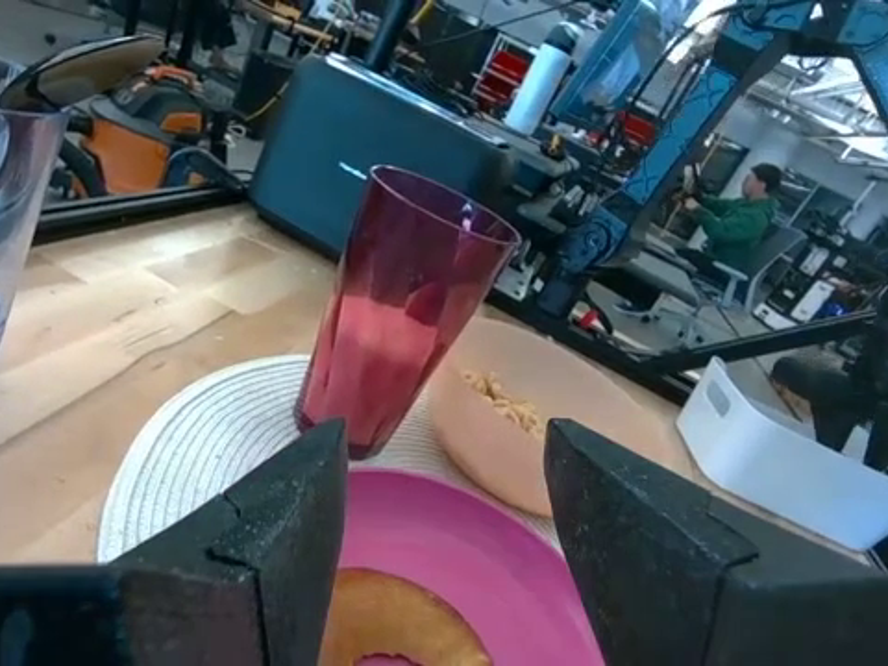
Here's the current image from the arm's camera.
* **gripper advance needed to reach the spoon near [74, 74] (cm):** 12.7
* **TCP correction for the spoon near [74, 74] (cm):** 12.1 left, 7.1 up
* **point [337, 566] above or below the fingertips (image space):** below
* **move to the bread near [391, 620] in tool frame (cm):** 1.2 left, 14.4 down, 10.2 forward
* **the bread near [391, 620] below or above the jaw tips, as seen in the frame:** below
